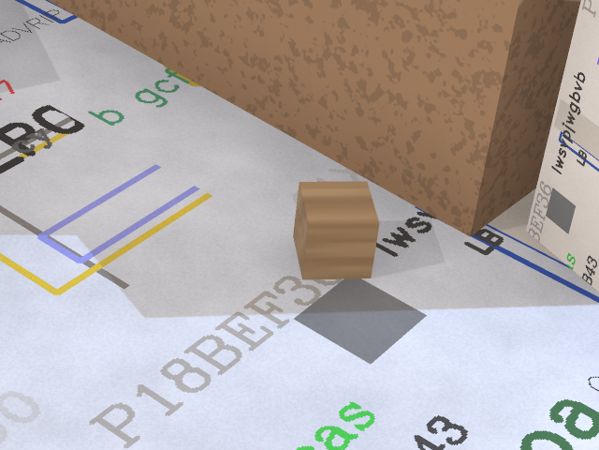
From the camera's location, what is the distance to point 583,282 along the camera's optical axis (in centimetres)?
40.8

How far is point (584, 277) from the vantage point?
40.8 cm

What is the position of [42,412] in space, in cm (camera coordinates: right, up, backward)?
(-6.4, -4.6, -34.8)

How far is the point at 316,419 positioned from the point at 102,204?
0.343ft

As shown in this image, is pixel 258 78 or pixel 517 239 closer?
pixel 517 239

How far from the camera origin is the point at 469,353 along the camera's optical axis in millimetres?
379

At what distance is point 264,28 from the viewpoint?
0.442 meters

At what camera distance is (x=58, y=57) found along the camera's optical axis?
1.575ft

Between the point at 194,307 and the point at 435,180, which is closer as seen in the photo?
the point at 194,307

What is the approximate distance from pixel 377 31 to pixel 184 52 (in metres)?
0.087

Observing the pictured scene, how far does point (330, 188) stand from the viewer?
15.74 inches

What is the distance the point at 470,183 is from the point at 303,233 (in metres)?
0.054

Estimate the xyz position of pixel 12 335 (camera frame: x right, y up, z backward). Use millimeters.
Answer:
(-76, -29, -369)

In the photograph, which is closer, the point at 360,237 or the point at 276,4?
the point at 360,237

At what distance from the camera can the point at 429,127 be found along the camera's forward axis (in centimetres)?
41.3

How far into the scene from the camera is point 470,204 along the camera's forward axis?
415mm

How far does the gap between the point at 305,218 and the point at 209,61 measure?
97mm
